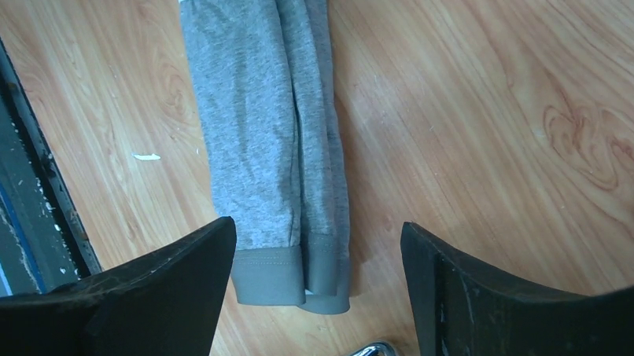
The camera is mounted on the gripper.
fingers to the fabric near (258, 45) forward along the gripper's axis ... 10 cm
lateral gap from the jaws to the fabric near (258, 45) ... 3 cm left
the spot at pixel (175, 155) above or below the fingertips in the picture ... above
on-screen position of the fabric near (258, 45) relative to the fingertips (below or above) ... above
